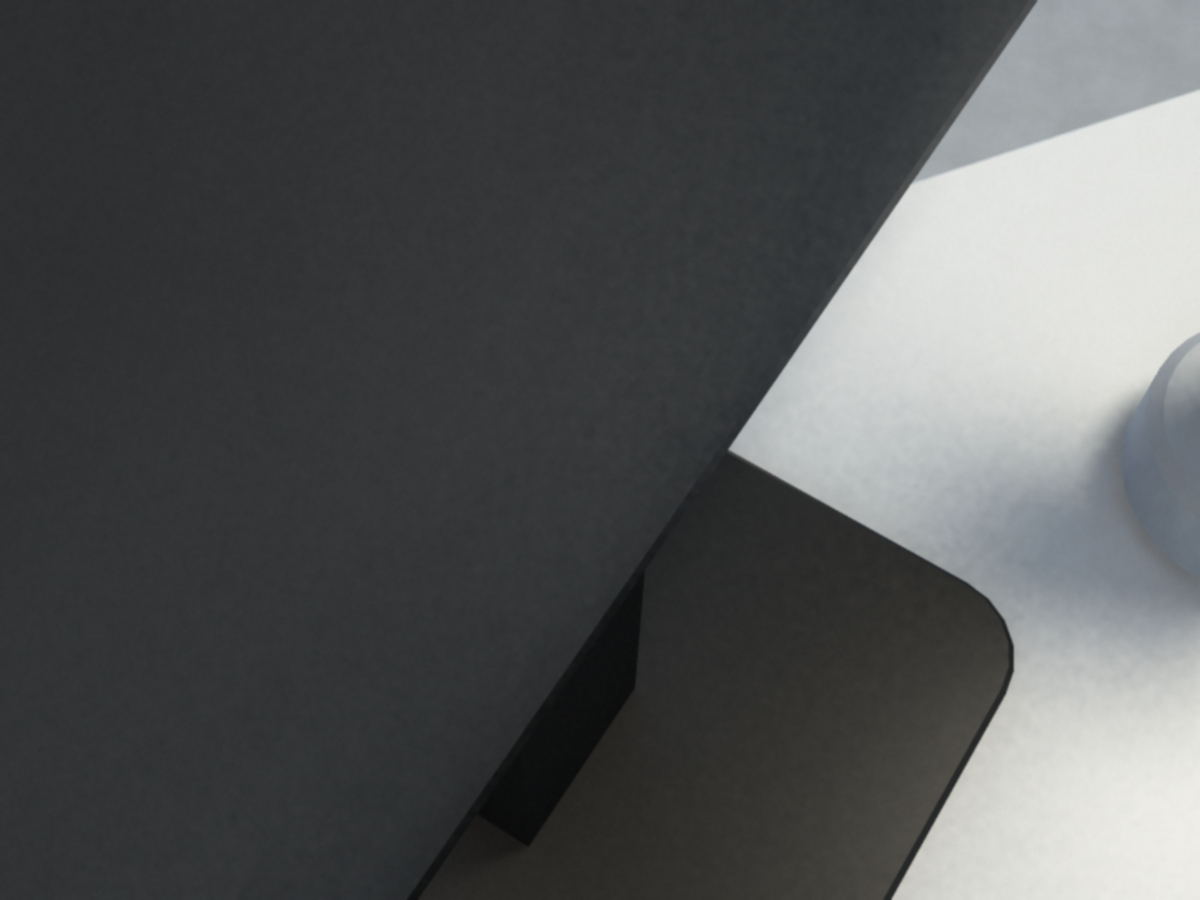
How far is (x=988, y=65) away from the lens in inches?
17.30

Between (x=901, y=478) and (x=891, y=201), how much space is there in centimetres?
14.6

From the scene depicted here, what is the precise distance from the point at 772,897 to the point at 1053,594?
131 millimetres

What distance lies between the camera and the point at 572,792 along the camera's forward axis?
0.48 m

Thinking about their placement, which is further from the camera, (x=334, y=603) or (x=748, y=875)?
(x=748, y=875)

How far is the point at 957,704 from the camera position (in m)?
0.50

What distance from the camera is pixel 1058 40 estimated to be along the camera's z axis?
67.24 inches

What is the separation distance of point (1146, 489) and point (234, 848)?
36.3cm

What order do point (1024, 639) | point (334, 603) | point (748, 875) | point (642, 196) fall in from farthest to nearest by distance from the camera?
point (1024, 639), point (748, 875), point (642, 196), point (334, 603)

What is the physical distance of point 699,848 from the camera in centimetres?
47.5

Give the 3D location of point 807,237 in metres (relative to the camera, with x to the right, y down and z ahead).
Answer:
(0.042, -0.043, 0.350)

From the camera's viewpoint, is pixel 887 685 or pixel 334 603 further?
pixel 887 685

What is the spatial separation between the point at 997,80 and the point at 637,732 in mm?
1324

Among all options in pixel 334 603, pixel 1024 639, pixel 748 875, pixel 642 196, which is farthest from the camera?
pixel 1024 639

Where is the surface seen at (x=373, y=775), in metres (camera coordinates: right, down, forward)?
(-0.035, 0.050, 0.269)

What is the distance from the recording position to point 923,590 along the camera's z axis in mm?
513

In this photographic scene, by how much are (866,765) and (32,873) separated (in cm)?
34.0

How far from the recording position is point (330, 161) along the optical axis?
157mm

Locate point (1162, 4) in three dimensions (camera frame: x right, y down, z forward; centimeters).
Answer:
(56.1, -44.5, 173.2)

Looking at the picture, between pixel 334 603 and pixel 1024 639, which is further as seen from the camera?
pixel 1024 639

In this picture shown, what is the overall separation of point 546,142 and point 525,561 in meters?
0.10

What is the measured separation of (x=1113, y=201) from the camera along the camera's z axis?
59.4 centimetres

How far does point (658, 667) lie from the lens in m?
0.50
